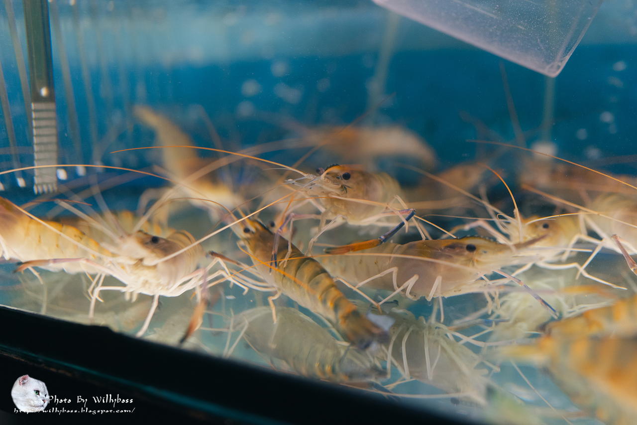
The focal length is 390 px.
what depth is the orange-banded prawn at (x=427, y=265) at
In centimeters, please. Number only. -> 18.8
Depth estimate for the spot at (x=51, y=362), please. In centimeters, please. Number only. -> 12.5
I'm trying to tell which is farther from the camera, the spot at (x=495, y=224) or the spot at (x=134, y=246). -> spot at (x=495, y=224)
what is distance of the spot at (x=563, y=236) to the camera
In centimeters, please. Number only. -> 24.9
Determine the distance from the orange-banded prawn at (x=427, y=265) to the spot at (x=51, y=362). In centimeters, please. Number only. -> 15.4
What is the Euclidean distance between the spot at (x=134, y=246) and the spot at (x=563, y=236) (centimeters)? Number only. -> 25.1
